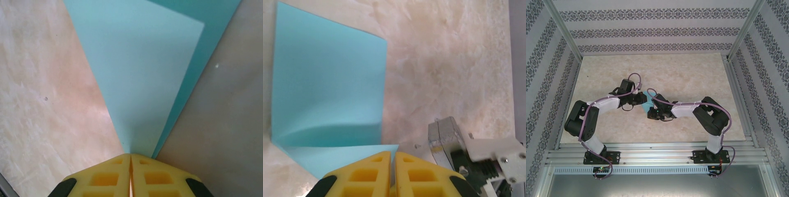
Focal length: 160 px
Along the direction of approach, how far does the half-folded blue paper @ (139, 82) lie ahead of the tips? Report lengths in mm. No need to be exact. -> 6
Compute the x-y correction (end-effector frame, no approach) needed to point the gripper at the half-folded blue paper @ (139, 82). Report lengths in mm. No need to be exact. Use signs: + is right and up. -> 3, 46
